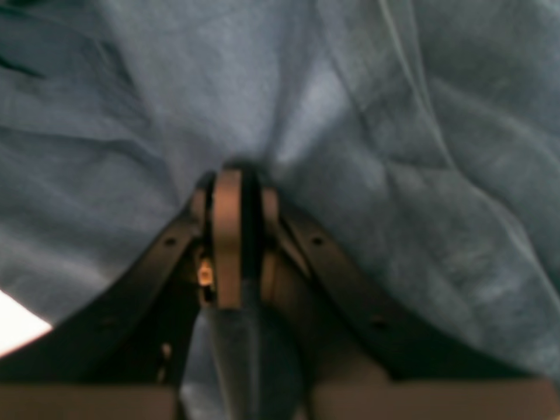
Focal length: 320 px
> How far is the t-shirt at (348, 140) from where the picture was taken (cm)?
11.1 cm
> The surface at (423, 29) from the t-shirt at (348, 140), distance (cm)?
4.3 cm
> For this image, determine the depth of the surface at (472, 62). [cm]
11.3 cm
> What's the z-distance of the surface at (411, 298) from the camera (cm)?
11.3 cm
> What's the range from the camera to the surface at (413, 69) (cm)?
11.0 cm
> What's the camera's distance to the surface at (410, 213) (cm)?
11.2 cm
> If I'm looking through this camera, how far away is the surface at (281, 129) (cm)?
11.1 cm
